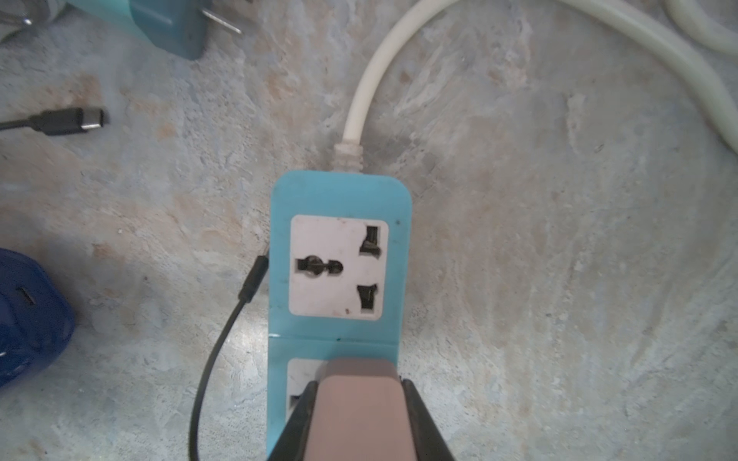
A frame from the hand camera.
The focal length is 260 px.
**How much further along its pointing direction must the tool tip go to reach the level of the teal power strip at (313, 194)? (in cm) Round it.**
2

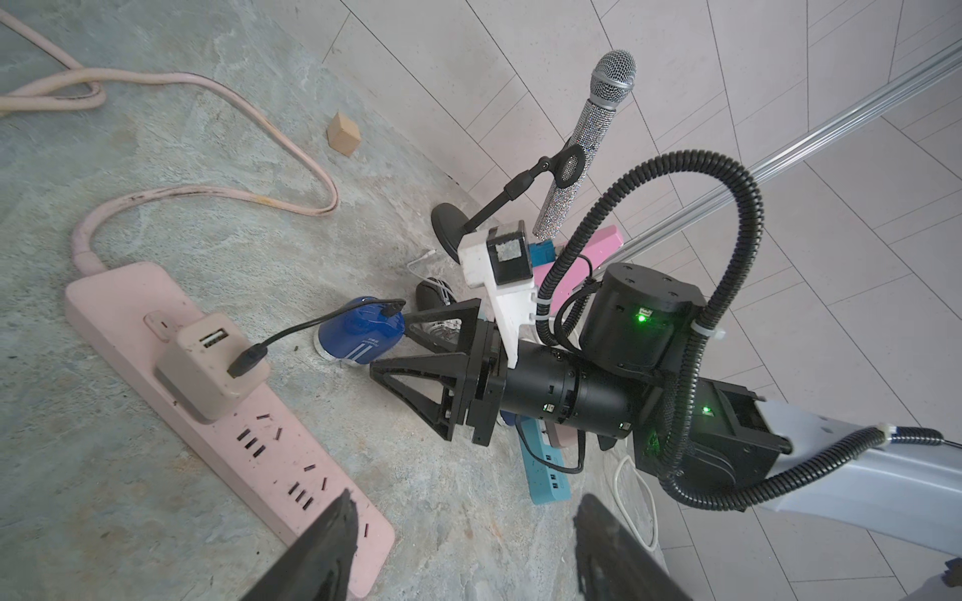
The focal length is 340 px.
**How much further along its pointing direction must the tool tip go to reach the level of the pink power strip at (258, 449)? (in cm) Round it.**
9

